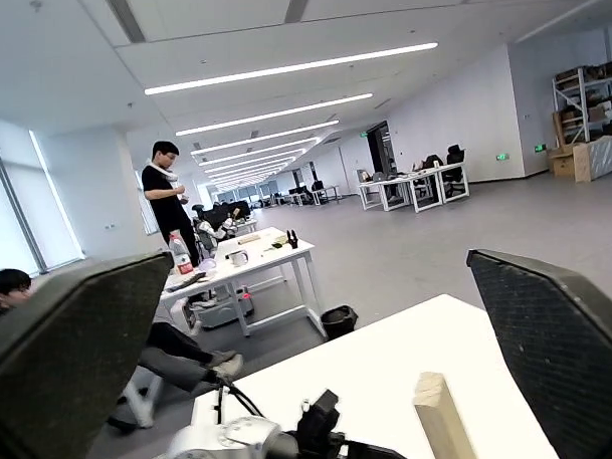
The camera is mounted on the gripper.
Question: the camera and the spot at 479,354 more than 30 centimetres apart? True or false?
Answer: True.

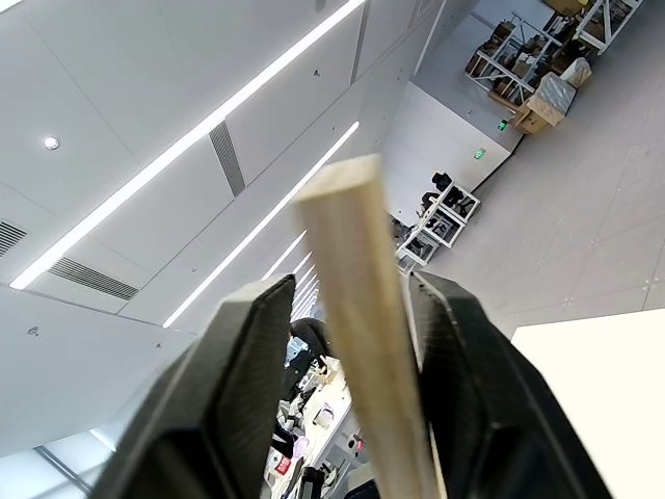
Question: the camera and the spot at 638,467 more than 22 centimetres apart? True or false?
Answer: True.

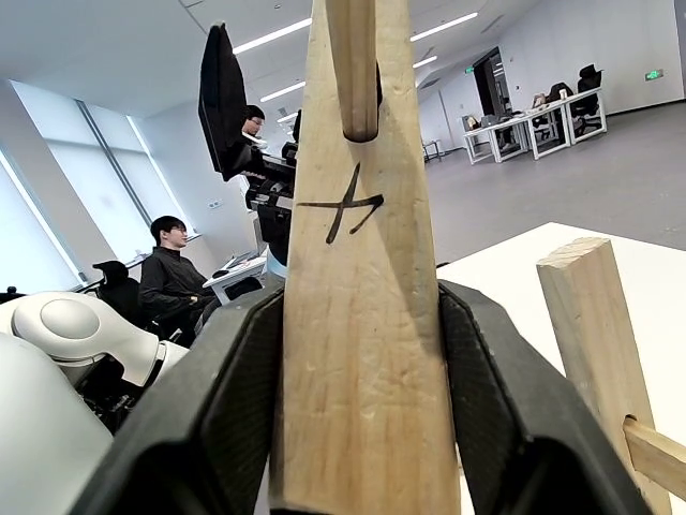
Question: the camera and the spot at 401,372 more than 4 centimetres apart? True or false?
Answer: True.

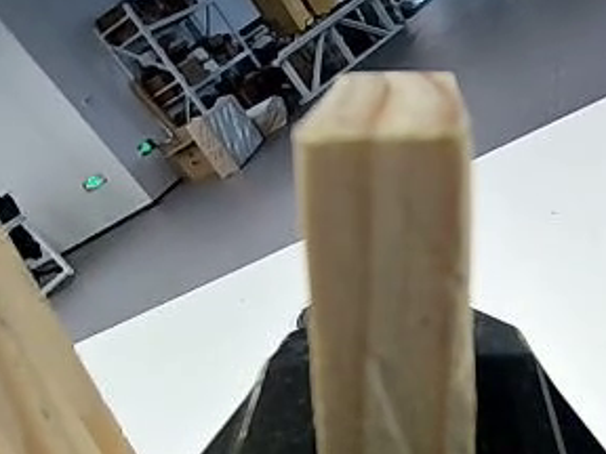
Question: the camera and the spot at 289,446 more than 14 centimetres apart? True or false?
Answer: False.

